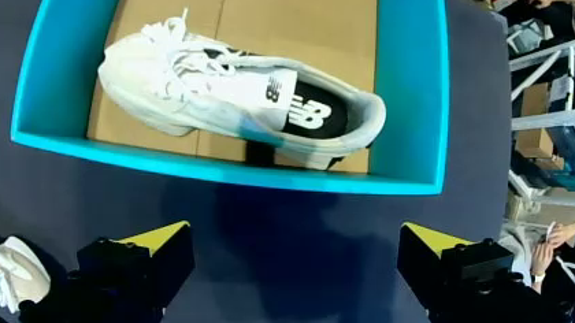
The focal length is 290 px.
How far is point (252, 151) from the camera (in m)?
0.328
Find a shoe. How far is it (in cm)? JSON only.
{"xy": [175, 80], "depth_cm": 22.7}
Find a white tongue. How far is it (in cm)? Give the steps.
Position in the image: (264, 91)
Edges: (209, 80), (291, 102)
Apparent size = √((291 − 209)² + (102 − 80)²) = 85 px
Physical size ≈ 7.1 cm
Depth = focal length × physical size / apparent size = 290 × 7.1 / 85 = 24.2 cm
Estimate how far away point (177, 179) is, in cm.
30.7
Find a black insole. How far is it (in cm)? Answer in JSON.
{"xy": [319, 114], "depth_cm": 29.7}
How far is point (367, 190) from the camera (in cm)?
21.0
